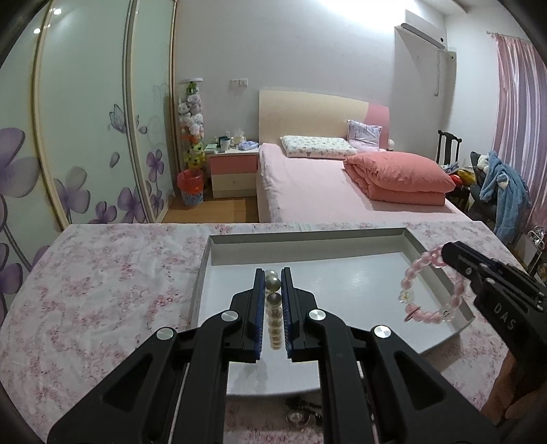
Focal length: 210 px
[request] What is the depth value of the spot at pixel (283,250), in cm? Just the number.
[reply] 29.6
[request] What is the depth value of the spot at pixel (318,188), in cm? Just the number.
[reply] 123.3
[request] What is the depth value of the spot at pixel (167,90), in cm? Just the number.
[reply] 152.7
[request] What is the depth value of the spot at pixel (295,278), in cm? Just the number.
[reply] 26.5
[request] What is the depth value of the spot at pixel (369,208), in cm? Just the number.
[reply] 106.9
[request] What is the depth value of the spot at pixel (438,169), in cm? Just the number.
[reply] 105.4
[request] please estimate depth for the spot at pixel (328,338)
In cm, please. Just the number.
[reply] 6.0
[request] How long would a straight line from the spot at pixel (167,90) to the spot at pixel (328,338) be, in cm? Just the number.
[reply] 219.8
